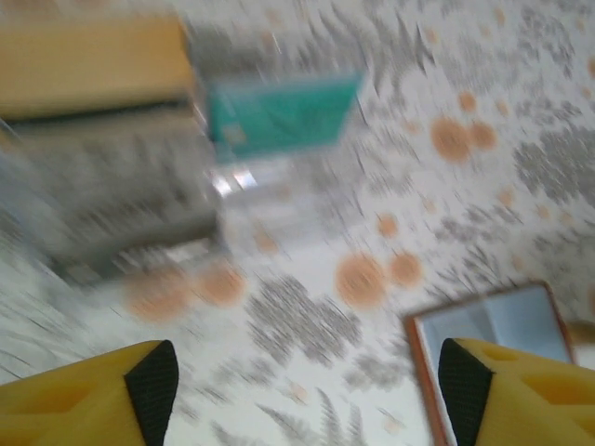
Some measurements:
(1) How far do the fingertips need to slide left or right to match up with the teal credit card? Tell me briefly.
Solution: Around 2.6 centimetres to the left.
(2) Point the gripper at the teal credit card: going by the camera picture, up or down? Tell me briefly.
Solution: Direction: up.
